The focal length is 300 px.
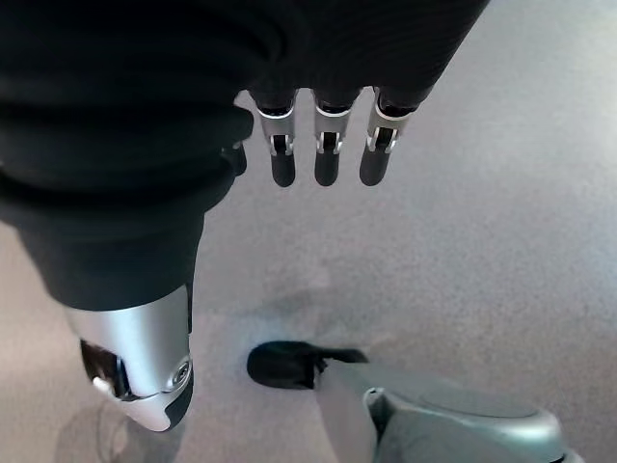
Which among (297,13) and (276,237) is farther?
(276,237)

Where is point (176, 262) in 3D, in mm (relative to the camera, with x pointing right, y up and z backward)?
(-36, -5, -93)

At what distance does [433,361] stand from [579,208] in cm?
36.3

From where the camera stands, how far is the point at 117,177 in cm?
6.6

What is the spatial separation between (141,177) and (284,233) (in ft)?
1.575

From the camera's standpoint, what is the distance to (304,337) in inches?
19.98

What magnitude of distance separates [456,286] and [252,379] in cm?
37.1

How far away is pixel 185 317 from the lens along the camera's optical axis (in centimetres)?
11.9

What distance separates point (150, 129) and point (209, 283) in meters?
0.501

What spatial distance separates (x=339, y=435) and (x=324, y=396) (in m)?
0.068

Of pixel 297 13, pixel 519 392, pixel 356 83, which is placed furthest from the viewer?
pixel 519 392

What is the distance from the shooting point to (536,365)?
0.467 metres

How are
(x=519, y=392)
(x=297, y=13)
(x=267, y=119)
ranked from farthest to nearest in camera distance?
(x=519, y=392) > (x=267, y=119) > (x=297, y=13)

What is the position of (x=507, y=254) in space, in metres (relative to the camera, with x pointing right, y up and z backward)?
(0.355, -0.012, -0.506)

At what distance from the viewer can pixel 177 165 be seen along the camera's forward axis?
7.2cm

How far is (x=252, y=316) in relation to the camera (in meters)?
0.522

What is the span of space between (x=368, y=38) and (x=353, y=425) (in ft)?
0.663

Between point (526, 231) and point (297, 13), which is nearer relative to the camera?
point (297, 13)

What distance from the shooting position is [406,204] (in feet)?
1.769

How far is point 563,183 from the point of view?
0.524 meters

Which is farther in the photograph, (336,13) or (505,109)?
(505,109)

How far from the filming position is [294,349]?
49.7 centimetres

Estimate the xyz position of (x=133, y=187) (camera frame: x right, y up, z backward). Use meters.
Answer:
(-0.036, 0.013, -0.069)
